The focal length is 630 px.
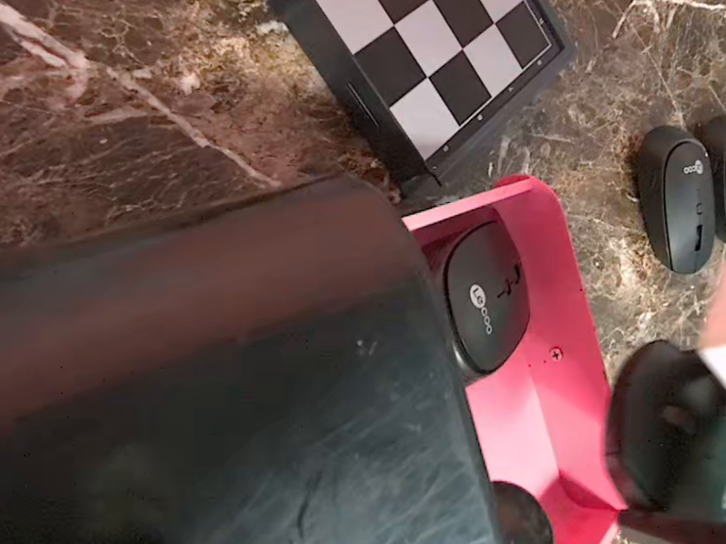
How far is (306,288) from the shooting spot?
0.123 metres

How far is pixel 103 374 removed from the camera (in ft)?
0.364

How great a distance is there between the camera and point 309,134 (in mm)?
320

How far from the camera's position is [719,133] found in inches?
16.35

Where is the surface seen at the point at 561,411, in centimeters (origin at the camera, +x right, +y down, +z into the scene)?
(10.8, 7.0, 33.2)

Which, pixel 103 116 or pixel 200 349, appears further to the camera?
pixel 103 116

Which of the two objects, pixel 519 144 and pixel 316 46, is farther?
pixel 519 144

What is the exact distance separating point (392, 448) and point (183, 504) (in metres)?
0.035

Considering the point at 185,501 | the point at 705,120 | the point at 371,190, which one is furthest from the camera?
the point at 705,120

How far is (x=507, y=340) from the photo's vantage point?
0.299 m

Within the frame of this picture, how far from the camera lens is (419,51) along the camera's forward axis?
12.01 inches

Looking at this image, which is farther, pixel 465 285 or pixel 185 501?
pixel 465 285

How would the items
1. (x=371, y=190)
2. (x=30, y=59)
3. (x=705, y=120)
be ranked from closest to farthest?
1. (x=371, y=190)
2. (x=30, y=59)
3. (x=705, y=120)

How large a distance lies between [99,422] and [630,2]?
0.435m

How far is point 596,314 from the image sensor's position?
0.383 metres

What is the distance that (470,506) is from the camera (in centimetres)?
12.9

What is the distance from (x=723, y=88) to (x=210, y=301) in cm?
47.9

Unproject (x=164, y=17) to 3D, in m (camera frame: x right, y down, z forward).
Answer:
(-0.082, -0.105, 0.299)

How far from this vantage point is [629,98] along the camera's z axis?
40.9cm

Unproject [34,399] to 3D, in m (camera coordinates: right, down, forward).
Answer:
(-0.046, 0.017, 0.108)

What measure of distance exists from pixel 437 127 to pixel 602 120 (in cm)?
15.7

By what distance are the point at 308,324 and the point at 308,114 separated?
0.709ft
